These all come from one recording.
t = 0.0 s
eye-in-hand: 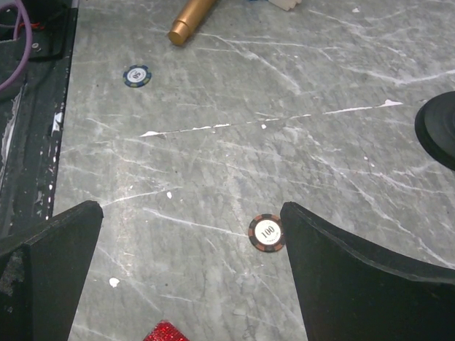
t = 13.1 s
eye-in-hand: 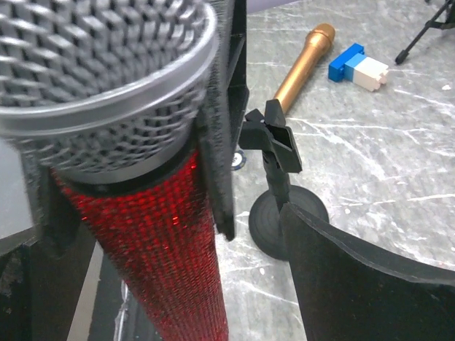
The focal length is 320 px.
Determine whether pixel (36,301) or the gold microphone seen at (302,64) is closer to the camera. pixel (36,301)
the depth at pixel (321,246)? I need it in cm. about 10.3 cm
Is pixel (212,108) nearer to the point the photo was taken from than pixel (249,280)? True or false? true
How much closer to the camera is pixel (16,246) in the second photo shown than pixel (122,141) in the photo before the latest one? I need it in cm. 30.0 cm
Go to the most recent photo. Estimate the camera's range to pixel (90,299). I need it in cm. about 46.3 cm
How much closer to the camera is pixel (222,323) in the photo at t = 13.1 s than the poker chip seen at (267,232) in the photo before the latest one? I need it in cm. 15.5 cm
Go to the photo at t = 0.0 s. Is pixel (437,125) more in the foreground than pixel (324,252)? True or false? false
